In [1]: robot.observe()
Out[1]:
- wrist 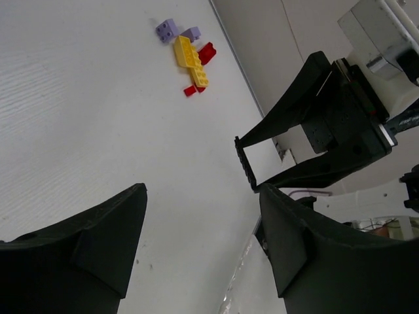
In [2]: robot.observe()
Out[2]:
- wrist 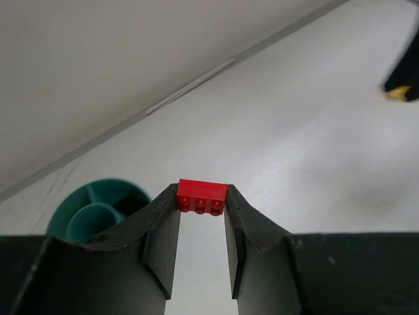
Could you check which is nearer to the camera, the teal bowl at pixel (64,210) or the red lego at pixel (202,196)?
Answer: red lego
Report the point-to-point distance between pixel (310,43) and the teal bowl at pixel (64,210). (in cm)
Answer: 59.6
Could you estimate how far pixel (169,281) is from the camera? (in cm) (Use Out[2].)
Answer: 10.6
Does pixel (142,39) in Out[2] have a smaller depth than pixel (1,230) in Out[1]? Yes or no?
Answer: No
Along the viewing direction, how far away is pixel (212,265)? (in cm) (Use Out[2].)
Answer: 38.9
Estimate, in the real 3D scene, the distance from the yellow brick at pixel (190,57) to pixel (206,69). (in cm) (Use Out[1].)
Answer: 8.3
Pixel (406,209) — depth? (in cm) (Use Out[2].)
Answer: 41.5
